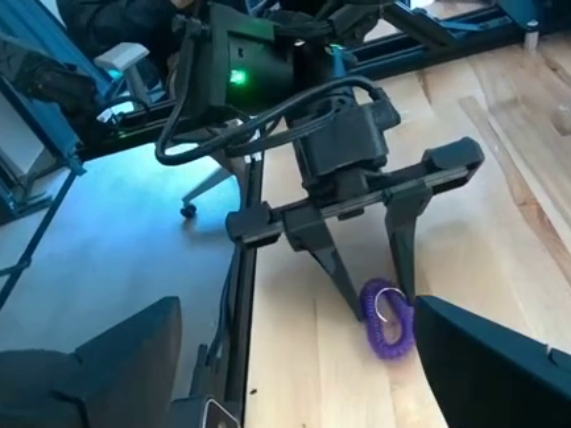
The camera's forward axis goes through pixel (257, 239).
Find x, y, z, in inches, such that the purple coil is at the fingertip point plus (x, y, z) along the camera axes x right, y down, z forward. (2.8, 2.2, 6.6)
